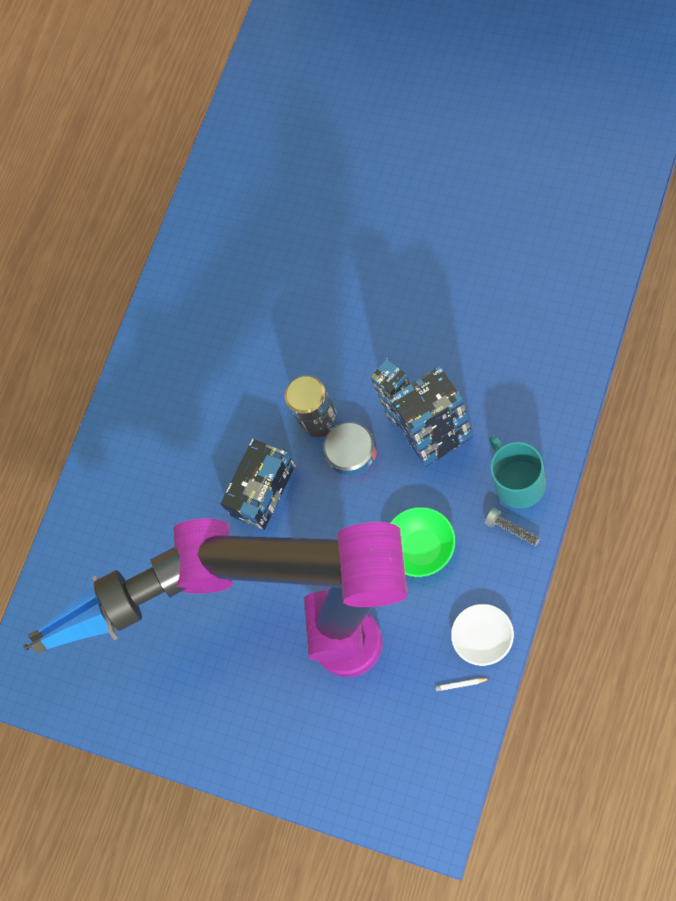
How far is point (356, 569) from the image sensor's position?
1.796 m

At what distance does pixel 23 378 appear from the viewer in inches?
131.36

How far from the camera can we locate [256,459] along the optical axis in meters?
2.306

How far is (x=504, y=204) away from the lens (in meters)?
2.457

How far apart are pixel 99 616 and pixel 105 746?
329 mm

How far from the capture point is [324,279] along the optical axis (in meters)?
2.474

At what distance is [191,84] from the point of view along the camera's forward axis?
3526mm

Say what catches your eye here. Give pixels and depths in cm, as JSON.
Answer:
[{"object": "pencil", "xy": [459, 684], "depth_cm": 218.9}]

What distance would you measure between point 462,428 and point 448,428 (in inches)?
1.72

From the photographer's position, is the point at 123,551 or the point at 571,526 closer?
the point at 123,551

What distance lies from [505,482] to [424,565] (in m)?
0.188

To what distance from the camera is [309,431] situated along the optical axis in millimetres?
2352

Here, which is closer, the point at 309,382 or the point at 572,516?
the point at 309,382

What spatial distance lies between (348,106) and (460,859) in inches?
52.55

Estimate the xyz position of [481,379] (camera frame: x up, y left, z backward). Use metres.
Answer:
(0.118, -0.238, -2.358)

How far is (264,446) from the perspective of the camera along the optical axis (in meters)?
2.311

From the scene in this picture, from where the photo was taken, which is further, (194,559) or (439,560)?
(439,560)

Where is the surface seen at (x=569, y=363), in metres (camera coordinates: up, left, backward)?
(0.143, -0.381, -2.338)
